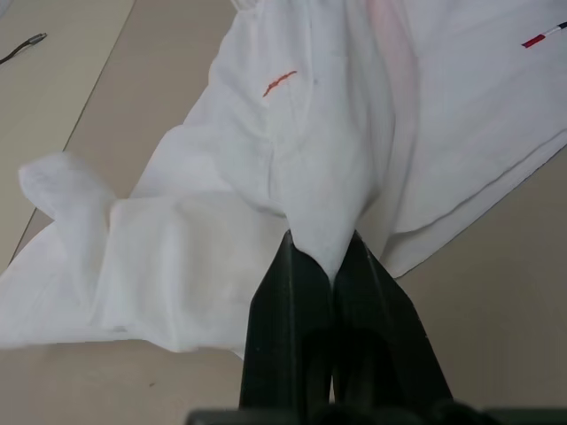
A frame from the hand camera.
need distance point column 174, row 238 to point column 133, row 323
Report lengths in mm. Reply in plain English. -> Around 43 millimeters, point to point.
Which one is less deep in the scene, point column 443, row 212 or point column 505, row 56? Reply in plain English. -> Point column 443, row 212 is nearer the lens.
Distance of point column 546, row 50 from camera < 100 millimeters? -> no
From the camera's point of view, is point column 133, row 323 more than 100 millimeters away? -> yes
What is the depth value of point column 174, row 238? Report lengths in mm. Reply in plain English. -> Depth: 164 millimeters.
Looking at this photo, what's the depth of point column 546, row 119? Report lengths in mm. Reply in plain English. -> Maybe 165 millimeters.
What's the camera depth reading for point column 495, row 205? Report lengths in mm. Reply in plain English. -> Somewhere near 159 millimeters.
